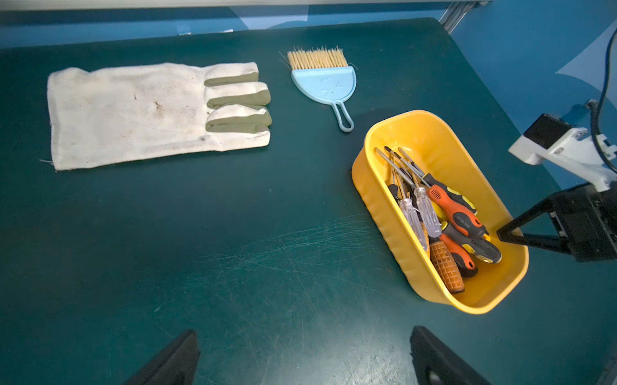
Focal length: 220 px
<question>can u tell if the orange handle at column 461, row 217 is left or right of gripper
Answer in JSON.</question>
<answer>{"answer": "right"}</answer>
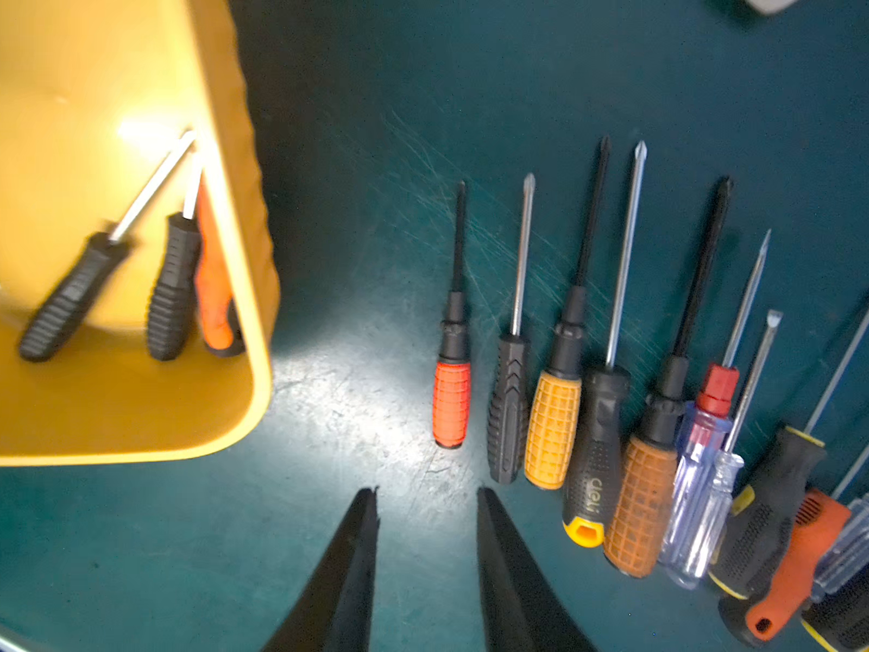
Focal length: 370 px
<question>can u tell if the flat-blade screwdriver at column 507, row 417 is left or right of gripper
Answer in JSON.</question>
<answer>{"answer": "right"}</answer>
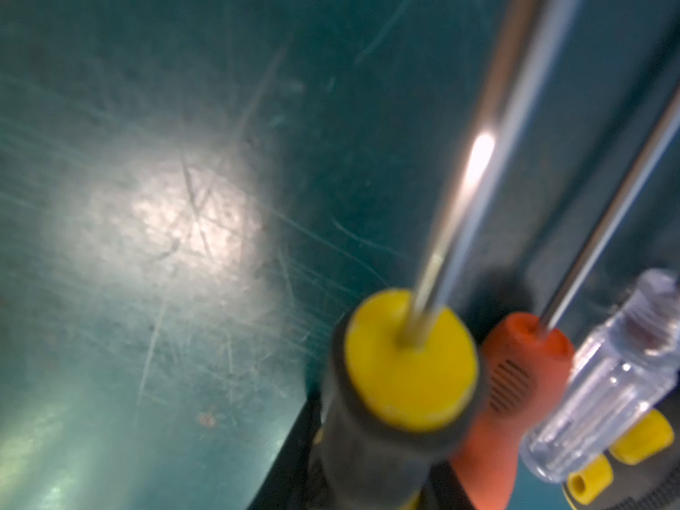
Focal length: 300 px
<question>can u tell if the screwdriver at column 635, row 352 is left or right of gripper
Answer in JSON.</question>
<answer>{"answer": "right"}</answer>
